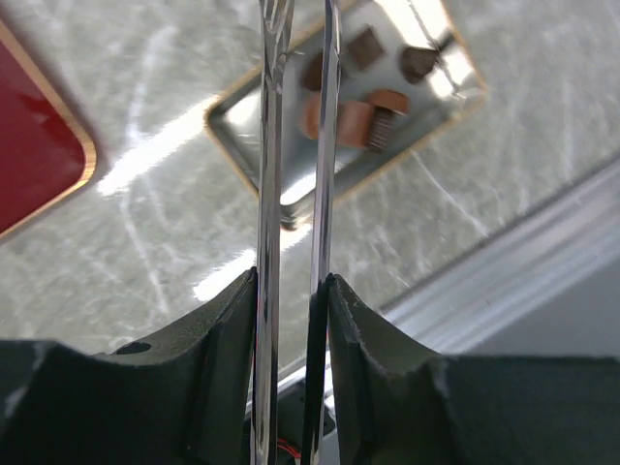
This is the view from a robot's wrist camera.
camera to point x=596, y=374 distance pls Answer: 3.3 cm
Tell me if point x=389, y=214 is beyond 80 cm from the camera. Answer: No
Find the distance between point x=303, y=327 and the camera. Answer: 38.1 cm
